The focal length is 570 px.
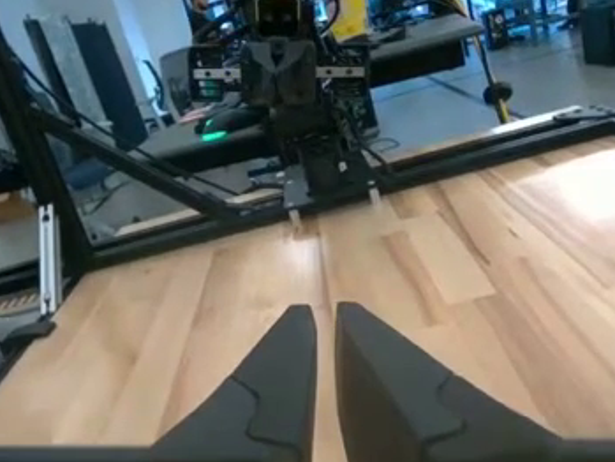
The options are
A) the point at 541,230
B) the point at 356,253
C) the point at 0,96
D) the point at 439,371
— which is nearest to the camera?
the point at 439,371

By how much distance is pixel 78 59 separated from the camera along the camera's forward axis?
4886 mm

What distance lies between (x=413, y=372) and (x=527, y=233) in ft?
1.70

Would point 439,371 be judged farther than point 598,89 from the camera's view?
No

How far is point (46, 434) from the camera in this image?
0.44 m

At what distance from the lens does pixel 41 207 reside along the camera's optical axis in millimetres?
748

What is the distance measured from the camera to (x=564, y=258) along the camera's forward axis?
498 millimetres

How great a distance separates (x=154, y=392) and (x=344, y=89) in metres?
0.36

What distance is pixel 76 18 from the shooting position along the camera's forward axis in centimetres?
488.4

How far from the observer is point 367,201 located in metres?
0.75

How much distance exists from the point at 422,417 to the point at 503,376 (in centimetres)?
34.0

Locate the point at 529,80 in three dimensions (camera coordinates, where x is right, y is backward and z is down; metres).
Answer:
(1.786, -4.724, -1.217)

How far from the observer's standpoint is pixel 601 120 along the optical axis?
2.485 ft

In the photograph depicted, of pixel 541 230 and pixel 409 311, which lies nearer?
pixel 409 311

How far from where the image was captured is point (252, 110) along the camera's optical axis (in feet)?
3.84

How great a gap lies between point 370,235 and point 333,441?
32.0cm

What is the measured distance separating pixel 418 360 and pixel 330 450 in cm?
29.8

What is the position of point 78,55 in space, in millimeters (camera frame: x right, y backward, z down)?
(-2006, -4874, -1534)

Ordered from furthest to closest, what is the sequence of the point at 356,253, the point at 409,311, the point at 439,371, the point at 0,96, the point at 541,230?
the point at 0,96, the point at 356,253, the point at 541,230, the point at 409,311, the point at 439,371

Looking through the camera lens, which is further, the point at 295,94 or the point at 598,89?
the point at 598,89

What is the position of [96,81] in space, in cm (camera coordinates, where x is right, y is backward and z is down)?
(-190.3, -502.1, -133.8)

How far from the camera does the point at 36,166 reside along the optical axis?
28.80 inches

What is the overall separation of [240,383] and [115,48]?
548.5cm
